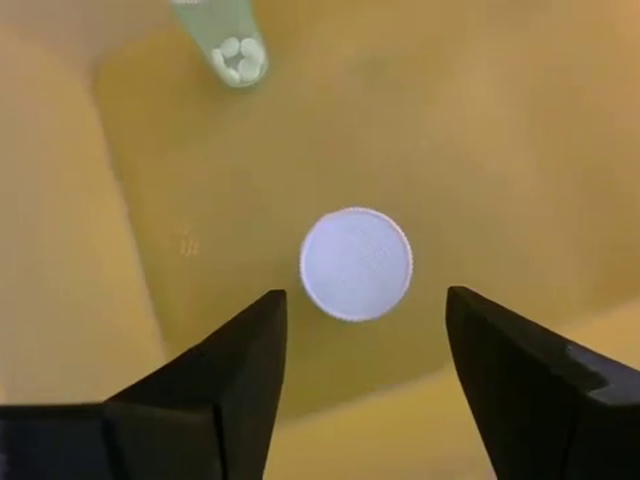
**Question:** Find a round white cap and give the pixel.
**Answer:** 358,262

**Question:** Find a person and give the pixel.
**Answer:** not in this picture

